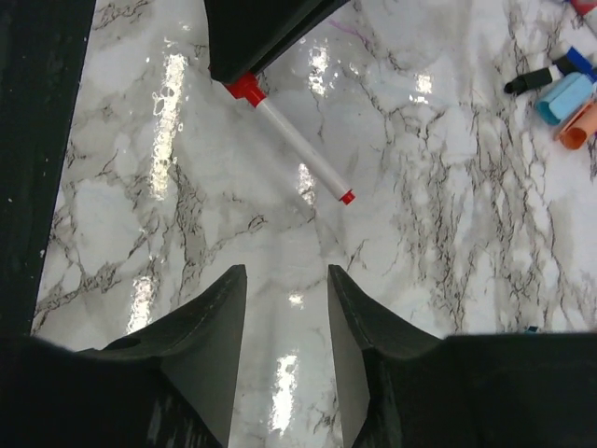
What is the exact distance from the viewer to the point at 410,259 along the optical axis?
0.838ft

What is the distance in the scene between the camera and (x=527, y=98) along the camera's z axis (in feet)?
0.915

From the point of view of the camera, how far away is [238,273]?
13.6 centimetres

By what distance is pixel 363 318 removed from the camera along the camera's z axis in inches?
3.54

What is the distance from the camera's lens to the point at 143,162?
0.760ft

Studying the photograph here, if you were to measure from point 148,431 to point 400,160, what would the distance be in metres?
0.234

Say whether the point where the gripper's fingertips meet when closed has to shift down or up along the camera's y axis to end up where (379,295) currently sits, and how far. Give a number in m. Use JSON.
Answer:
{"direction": "down", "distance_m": 0.028}

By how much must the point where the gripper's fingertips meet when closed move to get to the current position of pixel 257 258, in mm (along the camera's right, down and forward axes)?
(-22, 1, 90)

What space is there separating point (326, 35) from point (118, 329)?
0.239 m

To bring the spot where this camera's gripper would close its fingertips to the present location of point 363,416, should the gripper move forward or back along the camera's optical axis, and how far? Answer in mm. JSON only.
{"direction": "back", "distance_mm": 81}

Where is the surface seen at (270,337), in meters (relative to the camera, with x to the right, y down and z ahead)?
(-0.019, 0.072, 0.237)

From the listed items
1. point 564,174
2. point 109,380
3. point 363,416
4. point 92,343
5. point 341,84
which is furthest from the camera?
point 564,174

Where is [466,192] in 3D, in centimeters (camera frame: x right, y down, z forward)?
(12.1, -2.4, 26.6)

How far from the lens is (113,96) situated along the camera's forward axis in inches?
9.11

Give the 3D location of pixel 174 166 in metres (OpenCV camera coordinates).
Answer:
(-0.081, -0.038, 0.235)

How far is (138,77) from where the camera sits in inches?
9.24

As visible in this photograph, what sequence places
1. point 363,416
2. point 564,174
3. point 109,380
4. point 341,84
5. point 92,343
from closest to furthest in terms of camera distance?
point 109,380 < point 363,416 < point 92,343 < point 341,84 < point 564,174

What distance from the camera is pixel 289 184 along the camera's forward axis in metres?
0.246

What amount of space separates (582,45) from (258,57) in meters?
0.279

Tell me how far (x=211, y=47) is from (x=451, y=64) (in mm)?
184

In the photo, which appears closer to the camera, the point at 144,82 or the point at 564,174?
the point at 144,82

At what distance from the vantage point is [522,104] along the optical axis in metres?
0.278

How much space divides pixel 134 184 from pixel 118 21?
0.107 meters

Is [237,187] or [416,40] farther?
[416,40]

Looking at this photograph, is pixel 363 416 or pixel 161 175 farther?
pixel 161 175

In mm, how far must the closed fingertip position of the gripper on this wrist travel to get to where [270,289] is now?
94

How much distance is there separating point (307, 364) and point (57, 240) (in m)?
0.174
